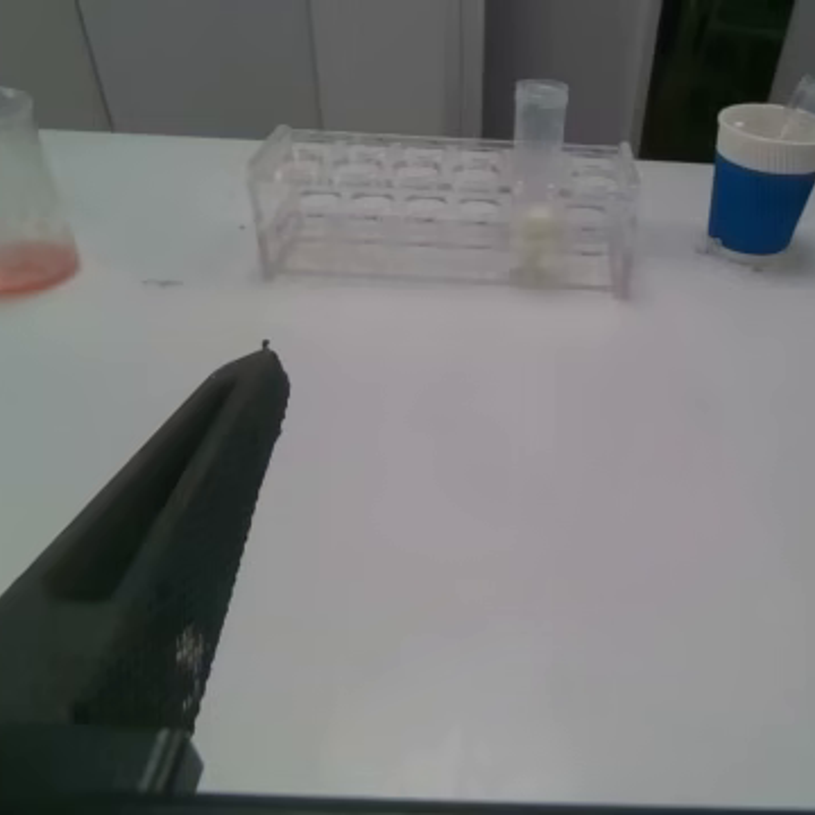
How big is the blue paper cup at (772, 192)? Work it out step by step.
Real size ≈ 10.1 cm
Endpoints: (767, 257), (780, 108)
Apparent size = √((780 - 767)² + (257 - 108)²) = 150 px
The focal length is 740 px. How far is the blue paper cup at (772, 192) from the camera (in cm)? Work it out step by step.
Distance from the camera = focal length · real size / apparent size = 740 · 10.1 / 150 = 49.8 cm
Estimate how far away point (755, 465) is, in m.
0.358
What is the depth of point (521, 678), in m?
0.268
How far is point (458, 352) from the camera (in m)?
0.420
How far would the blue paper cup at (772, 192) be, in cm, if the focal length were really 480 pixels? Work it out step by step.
Distance from the camera = focal length · real size / apparent size = 480 · 10.1 / 150 = 32.3 cm
